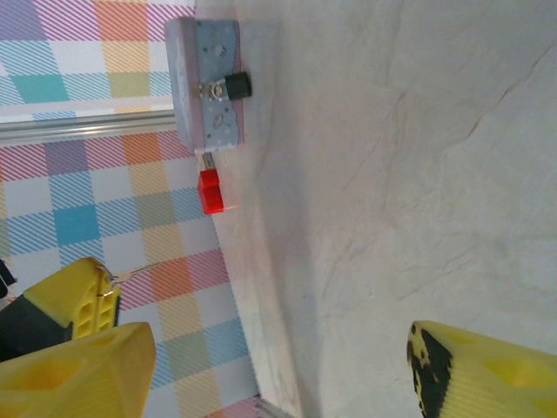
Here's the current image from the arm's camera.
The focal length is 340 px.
Tell me the sideways offset of the padlock at [231, 85] relative to the end effector.
5.9 cm to the left
What is the forward (approach-axis) distance from the jaw tips to the padlock at [231, 85]?
39.3 cm
tell me up or down in the wrist image to point at the padlock at [231, 85]
up
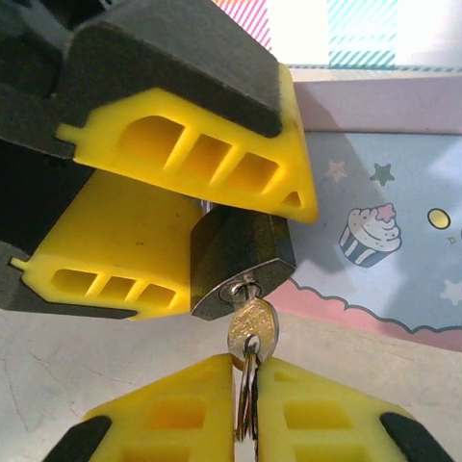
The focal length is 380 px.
Tell me the sideways offset of the pastel tin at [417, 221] relative to the end effector.
4.7 cm to the right
What is the forward (approach-axis) distance from the jaw tips to the padlock?
1.4 cm
tell me up or down in the wrist image to point at the pastel tin
up
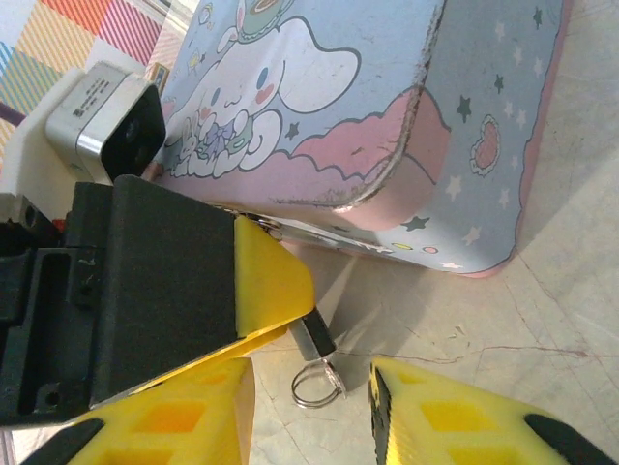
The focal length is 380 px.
Tell me the sideways offset of the padlock at [314, 337] relative to the end effector.
0.2 cm to the right
What is the forward (approach-axis) distance from the jaw tips to the padlock at [314, 337]?
4.6 cm
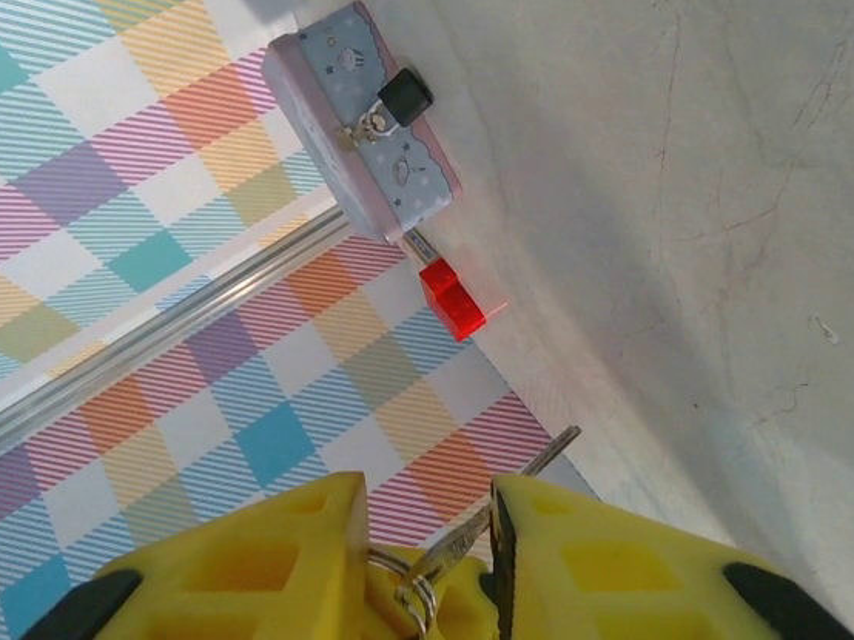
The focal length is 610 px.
Tell me the sideways offset of the tin at [379, 147] relative to the end effector.
3.2 cm to the left
What is the forward (approach-axis) distance from the jaw tips to the tin at [379, 147]?
38.5 cm
